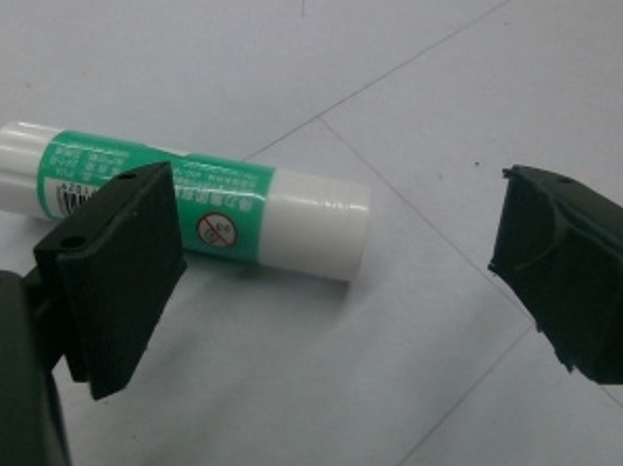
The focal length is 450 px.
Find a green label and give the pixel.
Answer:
(180, 198)

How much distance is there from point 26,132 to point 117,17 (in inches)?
3.07

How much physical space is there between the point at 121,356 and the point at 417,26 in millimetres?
163

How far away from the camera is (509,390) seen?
0.381 feet

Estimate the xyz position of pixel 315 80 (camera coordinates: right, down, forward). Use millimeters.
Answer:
(1, -55, 162)

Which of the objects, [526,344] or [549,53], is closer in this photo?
[526,344]

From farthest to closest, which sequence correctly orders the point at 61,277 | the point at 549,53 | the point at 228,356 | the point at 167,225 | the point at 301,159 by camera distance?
the point at 549,53
the point at 301,159
the point at 228,356
the point at 167,225
the point at 61,277

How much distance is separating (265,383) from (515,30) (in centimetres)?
16.6

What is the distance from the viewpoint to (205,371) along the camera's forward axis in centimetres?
11.4

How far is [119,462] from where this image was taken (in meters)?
0.10

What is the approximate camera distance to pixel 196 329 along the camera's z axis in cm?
11.8

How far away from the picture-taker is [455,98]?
0.16 m

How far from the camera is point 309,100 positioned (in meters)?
0.16

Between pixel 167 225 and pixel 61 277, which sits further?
pixel 167 225

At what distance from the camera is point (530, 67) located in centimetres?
17.2

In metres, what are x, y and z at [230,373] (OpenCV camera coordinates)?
(-0.021, 0.036, 0.114)

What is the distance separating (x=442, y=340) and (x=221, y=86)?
110 millimetres

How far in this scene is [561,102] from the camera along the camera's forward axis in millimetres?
165
